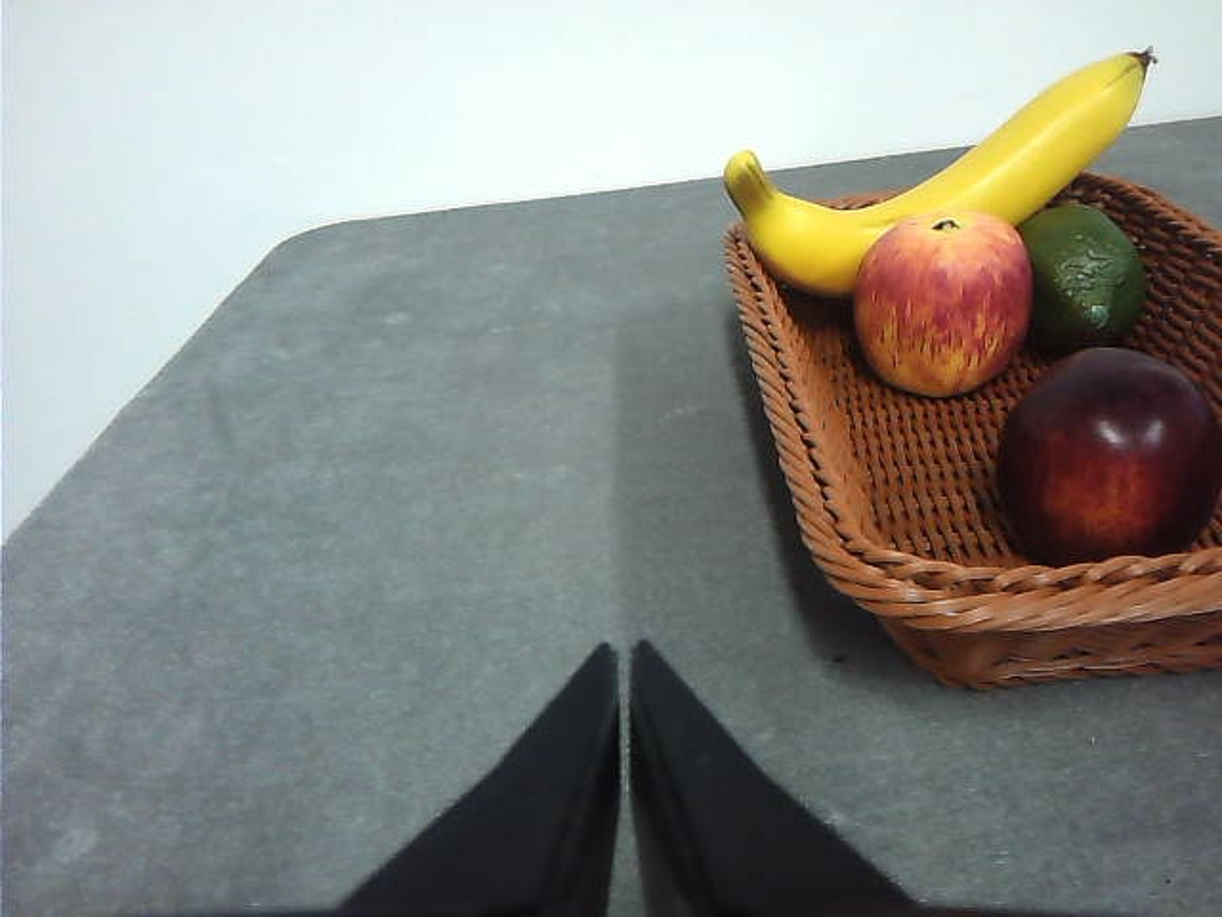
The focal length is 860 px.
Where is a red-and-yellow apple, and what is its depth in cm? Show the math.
Position in the image: (944, 281)
Edge pixels: (943, 214), (943, 394)
Apparent size = 394 - 214 = 180 px
Physical size ≈ 7.2 cm
Distance = focal length · physical size / apparent size = 860 · 7.2 / 180 = 34.4 cm
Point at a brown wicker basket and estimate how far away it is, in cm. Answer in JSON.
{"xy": [888, 469], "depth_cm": 33.1}
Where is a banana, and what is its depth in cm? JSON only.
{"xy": [812, 243], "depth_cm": 38.2}
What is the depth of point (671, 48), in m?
0.641
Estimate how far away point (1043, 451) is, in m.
0.260
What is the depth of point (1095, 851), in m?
0.212
